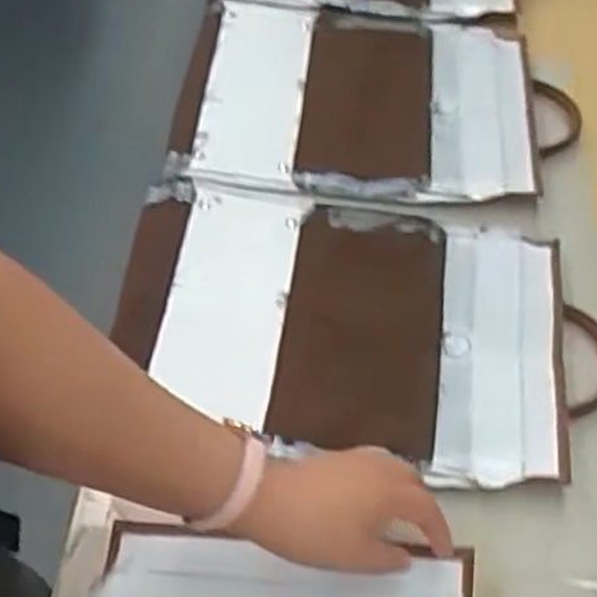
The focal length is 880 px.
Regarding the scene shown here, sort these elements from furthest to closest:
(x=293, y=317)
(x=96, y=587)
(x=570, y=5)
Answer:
(x=570, y=5)
(x=293, y=317)
(x=96, y=587)

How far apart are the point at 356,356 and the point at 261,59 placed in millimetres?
360

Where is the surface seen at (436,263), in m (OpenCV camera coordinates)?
(0.115, -0.029, 0.723)

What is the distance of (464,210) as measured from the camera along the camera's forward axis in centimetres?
76.1

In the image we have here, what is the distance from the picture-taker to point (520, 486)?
23.55 inches

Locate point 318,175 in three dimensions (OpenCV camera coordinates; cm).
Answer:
(1.9, -10.7, 77.5)

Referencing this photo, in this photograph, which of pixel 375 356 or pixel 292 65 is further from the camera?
pixel 292 65

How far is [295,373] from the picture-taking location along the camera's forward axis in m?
0.662

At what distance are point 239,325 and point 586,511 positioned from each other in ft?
0.965

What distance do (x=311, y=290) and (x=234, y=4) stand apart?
14.44 inches

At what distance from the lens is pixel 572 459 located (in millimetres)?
619

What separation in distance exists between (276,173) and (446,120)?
18.6 cm

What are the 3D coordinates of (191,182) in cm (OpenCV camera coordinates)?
(-9.0, -9.9, 76.1)

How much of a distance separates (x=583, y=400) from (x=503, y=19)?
0.466m

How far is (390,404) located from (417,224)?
18.6 centimetres

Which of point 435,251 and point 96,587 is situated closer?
point 96,587

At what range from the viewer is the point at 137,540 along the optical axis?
1.853ft

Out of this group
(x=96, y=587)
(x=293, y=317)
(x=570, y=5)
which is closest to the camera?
(x=96, y=587)

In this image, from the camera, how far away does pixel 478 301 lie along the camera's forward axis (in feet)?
2.289

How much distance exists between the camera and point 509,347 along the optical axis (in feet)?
2.181

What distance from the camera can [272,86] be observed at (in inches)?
33.55

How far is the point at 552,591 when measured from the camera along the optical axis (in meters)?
0.572

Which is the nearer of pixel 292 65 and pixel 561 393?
pixel 561 393
